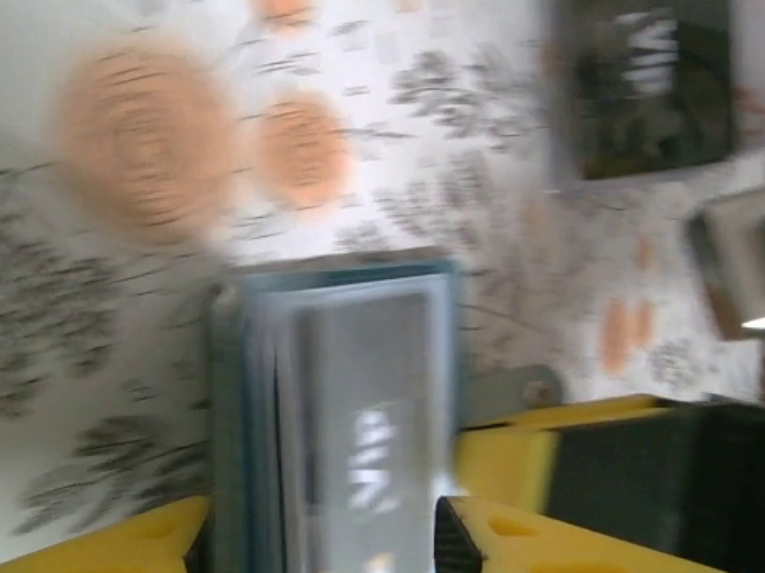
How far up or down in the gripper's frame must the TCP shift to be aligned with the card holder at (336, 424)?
2.3 cm down.

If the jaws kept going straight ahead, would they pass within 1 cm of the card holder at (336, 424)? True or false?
False.

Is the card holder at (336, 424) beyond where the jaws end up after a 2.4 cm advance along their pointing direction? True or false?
True.

